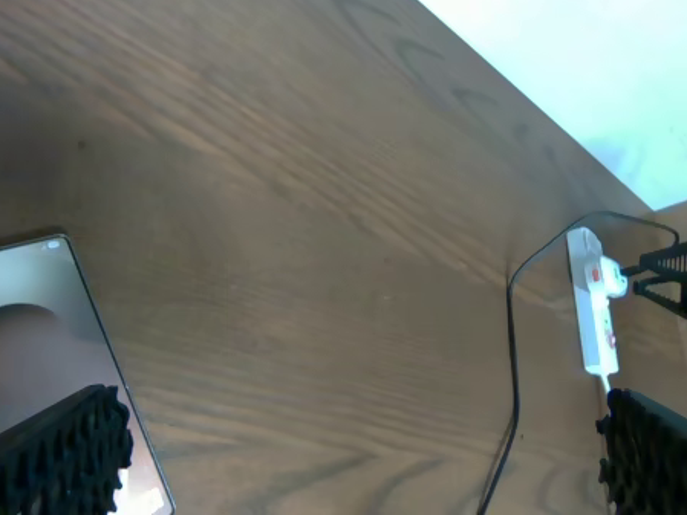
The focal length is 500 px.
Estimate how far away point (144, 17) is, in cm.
34.5
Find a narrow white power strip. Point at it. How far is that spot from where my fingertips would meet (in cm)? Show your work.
Where the fingertips would meet: pixel (370, 417), depth ≈ 9.5 cm
Narrow white power strip: pixel (597, 278), depth ≈ 66.5 cm
Forward = object depth − fingertip depth = 66.5 − 9.5 = 57.0 cm
Right of the fingertips ≈ 29.8 cm
Down from the fingertips ≈ 1.7 cm
Total distance = √(forward² + right² + down²) = √(57.0² + 29.8² + 1.7²) = 64.3 cm
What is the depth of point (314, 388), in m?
0.357
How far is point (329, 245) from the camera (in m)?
0.405
